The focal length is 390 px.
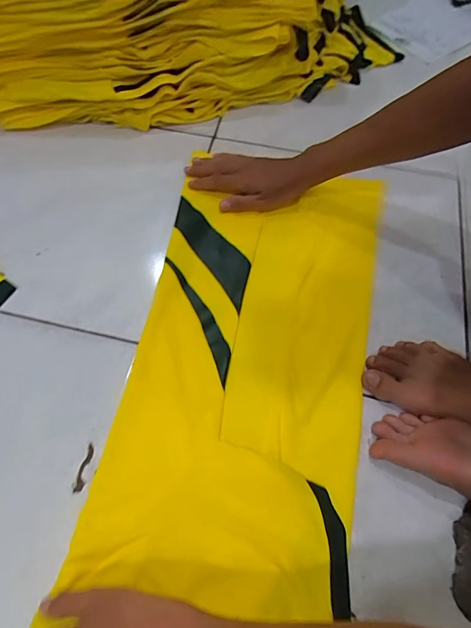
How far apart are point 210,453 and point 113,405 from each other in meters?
0.128

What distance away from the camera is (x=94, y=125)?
66.0 centimetres

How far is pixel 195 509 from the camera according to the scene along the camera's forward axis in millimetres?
383

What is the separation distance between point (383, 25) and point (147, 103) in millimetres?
491

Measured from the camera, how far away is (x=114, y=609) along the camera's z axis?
275 mm

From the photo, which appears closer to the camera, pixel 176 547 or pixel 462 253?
pixel 176 547

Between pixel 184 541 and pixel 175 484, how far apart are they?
0.055 metres

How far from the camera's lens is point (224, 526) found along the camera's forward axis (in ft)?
1.232

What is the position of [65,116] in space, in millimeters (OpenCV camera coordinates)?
(-287, -327, 645)

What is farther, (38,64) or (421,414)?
(38,64)

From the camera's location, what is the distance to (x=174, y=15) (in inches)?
21.92

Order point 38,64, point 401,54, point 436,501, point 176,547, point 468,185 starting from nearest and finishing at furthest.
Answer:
point 176,547, point 436,501, point 38,64, point 468,185, point 401,54

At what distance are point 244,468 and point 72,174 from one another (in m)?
0.525

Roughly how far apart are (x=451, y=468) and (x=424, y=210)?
1.293ft

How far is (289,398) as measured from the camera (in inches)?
18.29

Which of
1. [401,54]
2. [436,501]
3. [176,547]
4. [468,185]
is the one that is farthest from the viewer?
[401,54]

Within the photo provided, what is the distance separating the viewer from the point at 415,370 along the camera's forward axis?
1.567 ft

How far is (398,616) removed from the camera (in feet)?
1.219

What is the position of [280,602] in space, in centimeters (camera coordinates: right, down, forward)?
(3.9, 26.1, 33.5)

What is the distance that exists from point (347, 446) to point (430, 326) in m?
0.197

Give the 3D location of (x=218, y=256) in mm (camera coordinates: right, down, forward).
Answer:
(-26, -77, 541)

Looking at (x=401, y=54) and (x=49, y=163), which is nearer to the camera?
(x=49, y=163)

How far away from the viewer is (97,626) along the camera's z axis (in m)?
0.272
